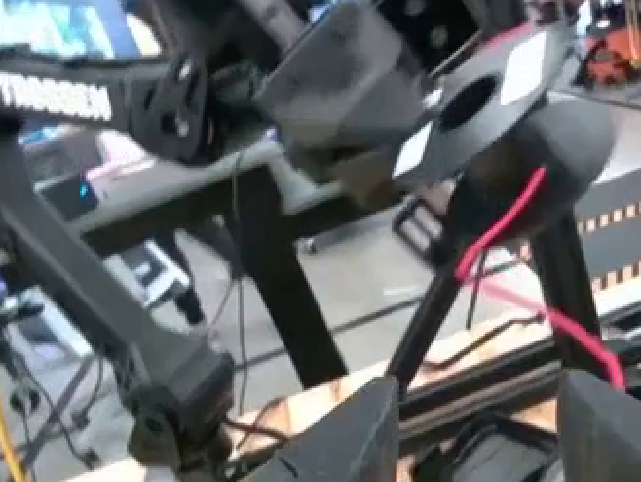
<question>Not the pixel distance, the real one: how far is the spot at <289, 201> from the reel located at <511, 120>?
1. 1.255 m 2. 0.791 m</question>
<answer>2. 0.791 m</answer>
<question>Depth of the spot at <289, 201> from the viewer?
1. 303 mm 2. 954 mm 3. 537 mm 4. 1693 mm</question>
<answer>2. 954 mm</answer>
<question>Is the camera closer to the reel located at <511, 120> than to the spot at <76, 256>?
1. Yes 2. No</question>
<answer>1. Yes</answer>
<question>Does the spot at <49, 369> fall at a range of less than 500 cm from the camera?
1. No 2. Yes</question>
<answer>2. Yes</answer>
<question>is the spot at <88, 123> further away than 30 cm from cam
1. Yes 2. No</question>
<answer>1. Yes</answer>
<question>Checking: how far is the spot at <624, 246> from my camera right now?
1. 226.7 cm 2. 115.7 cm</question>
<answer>1. 226.7 cm</answer>
